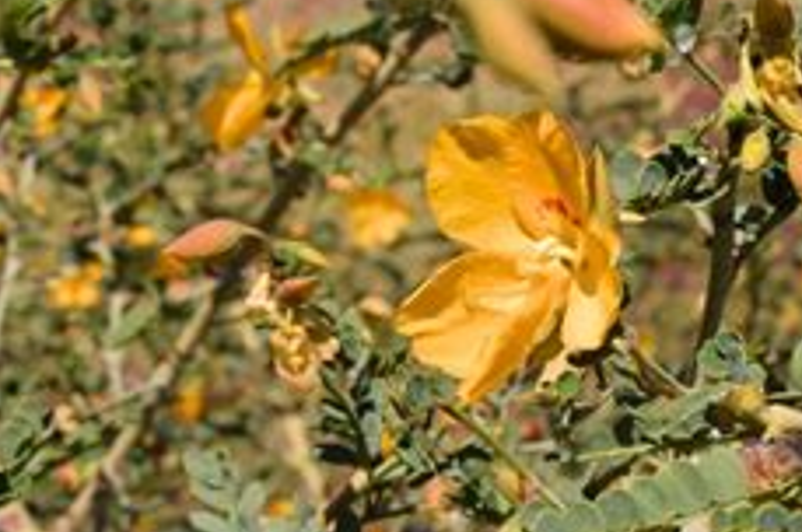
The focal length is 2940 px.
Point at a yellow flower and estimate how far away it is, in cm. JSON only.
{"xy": [513, 250], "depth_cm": 41.0}
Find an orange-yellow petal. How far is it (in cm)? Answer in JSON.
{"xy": [481, 320], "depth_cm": 41.1}
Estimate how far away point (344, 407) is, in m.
0.44
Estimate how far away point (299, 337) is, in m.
0.43
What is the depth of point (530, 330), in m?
0.39
